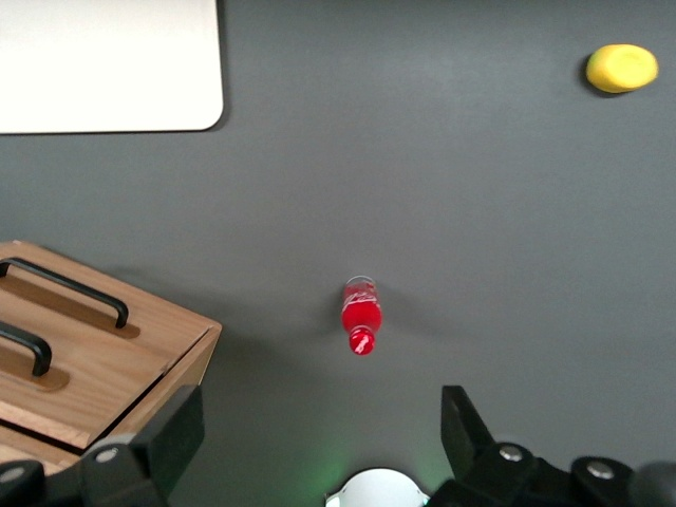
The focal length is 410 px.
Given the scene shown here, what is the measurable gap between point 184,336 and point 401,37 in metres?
0.51

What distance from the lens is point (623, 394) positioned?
25.83 inches

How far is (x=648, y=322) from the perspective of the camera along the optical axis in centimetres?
63.1

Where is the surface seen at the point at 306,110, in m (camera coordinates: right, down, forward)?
(-0.051, -0.204, 0.576)

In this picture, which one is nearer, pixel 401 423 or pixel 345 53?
pixel 345 53

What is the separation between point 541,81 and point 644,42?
0.14 meters

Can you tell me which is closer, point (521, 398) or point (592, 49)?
point (592, 49)

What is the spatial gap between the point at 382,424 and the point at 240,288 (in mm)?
324

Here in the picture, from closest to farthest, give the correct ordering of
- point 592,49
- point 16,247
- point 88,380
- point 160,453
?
point 160,453 → point 88,380 → point 592,49 → point 16,247

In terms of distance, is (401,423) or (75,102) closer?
(75,102)

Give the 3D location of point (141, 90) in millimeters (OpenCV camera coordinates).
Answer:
(-287, -233, 573)

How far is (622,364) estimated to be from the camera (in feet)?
2.12

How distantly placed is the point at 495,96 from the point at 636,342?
44.5 centimetres

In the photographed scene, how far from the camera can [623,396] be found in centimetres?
65.7

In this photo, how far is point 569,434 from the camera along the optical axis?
26.45 inches

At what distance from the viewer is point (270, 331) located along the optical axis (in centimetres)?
64.5

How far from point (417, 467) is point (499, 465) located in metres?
0.68

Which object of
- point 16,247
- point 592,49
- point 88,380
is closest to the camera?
point 88,380

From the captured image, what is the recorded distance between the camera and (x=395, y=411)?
2.194 ft

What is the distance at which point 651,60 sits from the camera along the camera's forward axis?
0.52 meters

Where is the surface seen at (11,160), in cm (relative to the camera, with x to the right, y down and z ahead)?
(-49.0, -13.9, 59.5)

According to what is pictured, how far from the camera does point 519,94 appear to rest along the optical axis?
56.6cm

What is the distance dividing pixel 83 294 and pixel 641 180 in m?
0.78
